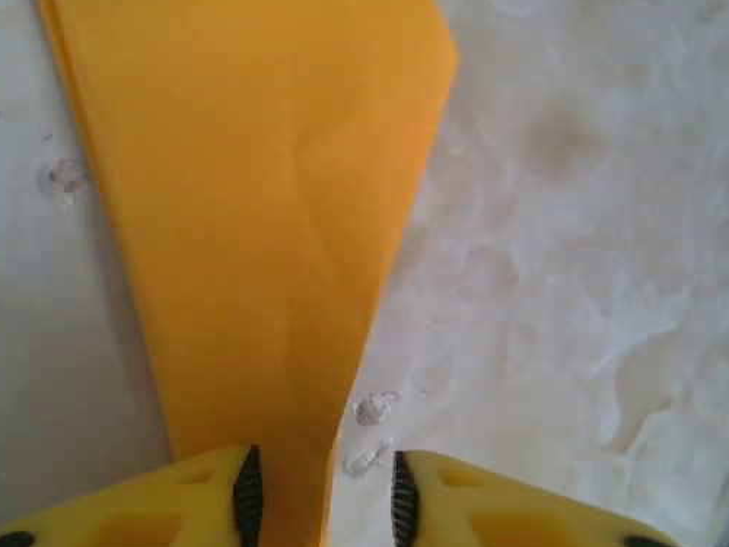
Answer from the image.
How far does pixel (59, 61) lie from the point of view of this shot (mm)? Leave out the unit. 83
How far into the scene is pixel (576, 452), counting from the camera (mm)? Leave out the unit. 159
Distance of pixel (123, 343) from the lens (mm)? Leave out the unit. 90
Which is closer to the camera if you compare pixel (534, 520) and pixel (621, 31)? pixel (534, 520)
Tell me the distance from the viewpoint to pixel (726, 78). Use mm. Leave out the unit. 205
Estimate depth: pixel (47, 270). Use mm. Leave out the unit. 83
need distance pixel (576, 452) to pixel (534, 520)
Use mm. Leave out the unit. 95
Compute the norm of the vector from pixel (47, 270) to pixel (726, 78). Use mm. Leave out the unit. 222
